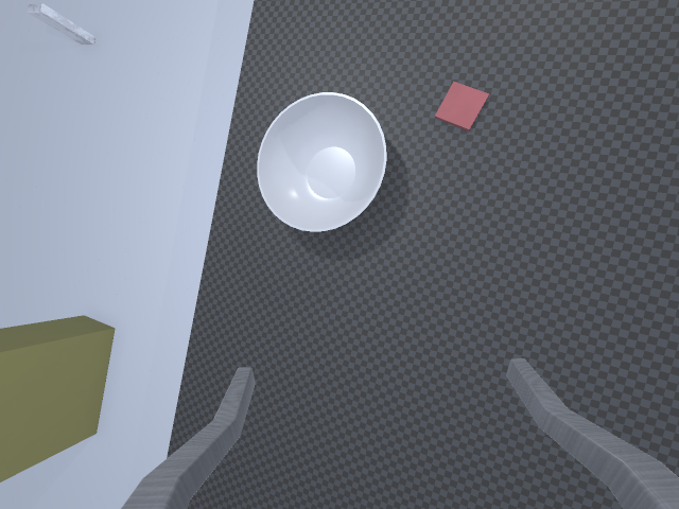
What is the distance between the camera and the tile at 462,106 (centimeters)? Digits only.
38.8
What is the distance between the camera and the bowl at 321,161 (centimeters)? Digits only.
44.9
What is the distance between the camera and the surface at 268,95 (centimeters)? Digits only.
48.3
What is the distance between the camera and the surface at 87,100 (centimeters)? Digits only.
163.3
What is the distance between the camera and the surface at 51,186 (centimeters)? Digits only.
171.5
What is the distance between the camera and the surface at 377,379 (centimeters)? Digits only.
42.3
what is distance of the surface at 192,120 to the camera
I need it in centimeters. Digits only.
141.2
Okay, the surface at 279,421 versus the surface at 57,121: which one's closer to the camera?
surface at 279,421
